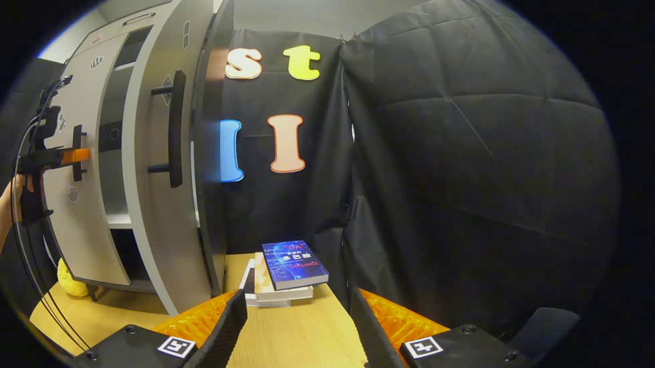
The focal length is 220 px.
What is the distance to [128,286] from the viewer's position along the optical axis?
33.6 centimetres

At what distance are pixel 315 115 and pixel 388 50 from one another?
1.747 feet

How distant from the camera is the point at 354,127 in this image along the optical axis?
41.14 inches

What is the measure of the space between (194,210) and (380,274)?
887 millimetres

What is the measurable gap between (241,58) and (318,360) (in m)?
1.380

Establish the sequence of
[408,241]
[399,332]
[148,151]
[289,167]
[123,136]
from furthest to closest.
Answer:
[289,167]
[408,241]
[148,151]
[123,136]
[399,332]

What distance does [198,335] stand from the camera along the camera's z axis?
6.3 centimetres

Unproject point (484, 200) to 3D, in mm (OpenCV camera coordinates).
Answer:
(451, 39, 486)

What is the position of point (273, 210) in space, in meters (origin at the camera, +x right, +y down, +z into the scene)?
(-0.263, 0.146, 1.008)

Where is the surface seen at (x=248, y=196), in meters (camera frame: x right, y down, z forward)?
(-0.366, 0.063, 0.945)

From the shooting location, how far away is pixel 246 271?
0.706m

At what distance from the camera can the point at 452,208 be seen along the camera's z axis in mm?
595

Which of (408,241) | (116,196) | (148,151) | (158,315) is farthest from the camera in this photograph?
(408,241)

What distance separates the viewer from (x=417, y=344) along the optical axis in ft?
0.192

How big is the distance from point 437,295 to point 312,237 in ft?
2.344

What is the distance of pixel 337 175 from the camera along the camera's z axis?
109.1 cm

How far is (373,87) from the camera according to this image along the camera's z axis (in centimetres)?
84.7

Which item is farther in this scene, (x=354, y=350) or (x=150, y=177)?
(x=354, y=350)

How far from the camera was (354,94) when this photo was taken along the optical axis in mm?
1000

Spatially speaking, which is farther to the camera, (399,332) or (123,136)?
(123,136)

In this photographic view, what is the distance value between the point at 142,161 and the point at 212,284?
17.03 inches

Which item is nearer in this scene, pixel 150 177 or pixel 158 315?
pixel 150 177

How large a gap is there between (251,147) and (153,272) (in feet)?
2.773
